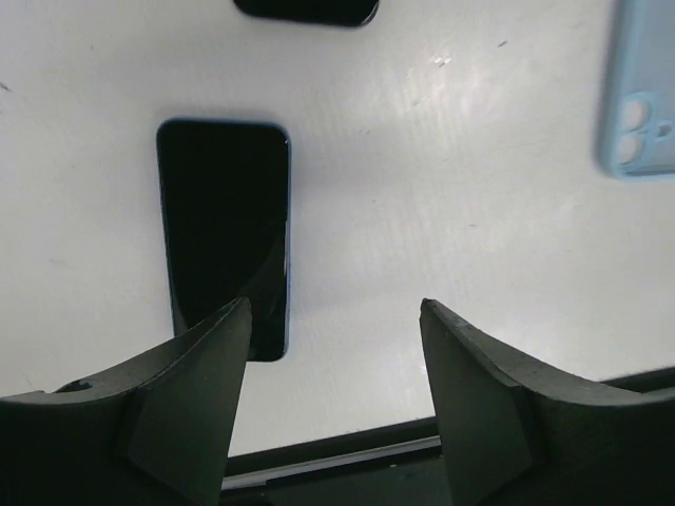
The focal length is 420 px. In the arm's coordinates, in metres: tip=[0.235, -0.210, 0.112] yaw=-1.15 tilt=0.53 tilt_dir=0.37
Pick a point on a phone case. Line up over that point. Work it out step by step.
Phone case: at (638, 147)
Where the gripper would land: (332, 231)
Error right in the image: about 0.167 m
Error up in the image: about 0.047 m
Image right, in the arm's axes = (cos(yaw), sin(yaw)) = (cos(-1.15), sin(-1.15)) = (0.408, -0.913)
Image up, in the arm's axes = (-sin(yaw), cos(yaw)) = (0.913, 0.408)
Move = error right * image right + error up * image up = 0.167 * (0.408, -0.913) + 0.047 * (0.913, 0.408) = (0.111, -0.133) m
Target = tip + move = (0.235, -0.210) + (0.111, -0.133) = (0.346, -0.343) m
Distance to move = sqrt(0.111^2 + (-0.133)^2) = 0.173 m
Already lined up (within 0.02 m)? 0.173 >= 0.02, so no
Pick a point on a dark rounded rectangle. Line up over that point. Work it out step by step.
Dark rounded rectangle: at (303, 15)
Where the gripper would land: (332, 231)
Error right in the image: about -0.013 m
Error up in the image: about 0.109 m
Image right, in the arm's axes = (cos(yaw), sin(yaw)) = (cos(-1.15), sin(-1.15)) = (0.408, -0.913)
Image up, in the arm's axes = (-sin(yaw), cos(yaw)) = (0.913, 0.408)
Move = error right * image right + error up * image up = -0.013 * (0.408, -0.913) + 0.109 * (0.913, 0.408) = (0.094, 0.056) m
Target = tip + move = (0.235, -0.210) + (0.094, 0.056) = (0.329, -0.154) m
Distance to move = sqrt(0.094^2 + 0.056^2) = 0.109 m
Already lined up (within 0.02 m)? 0.109 >= 0.02, so no
